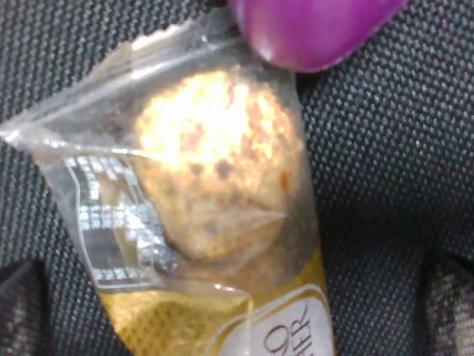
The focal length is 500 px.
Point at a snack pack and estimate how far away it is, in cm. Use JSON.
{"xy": [171, 158], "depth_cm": 8.7}
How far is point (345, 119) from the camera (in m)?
0.111
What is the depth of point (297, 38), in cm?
7.4
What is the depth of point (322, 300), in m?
0.102
